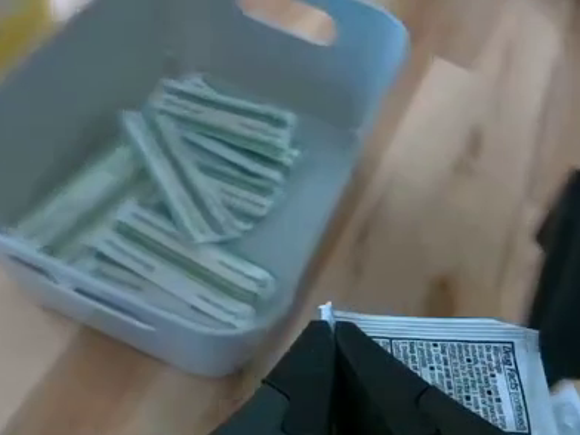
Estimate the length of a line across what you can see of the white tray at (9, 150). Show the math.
Real size: about 16.0 cm
Edge pixels: (20, 67), (332, 212)
Apparent size = sqrt((332 - 20)^2 + (212 - 67)^2) = 344 px
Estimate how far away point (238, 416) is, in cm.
6.4
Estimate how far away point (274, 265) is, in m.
0.250
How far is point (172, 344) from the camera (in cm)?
17.8
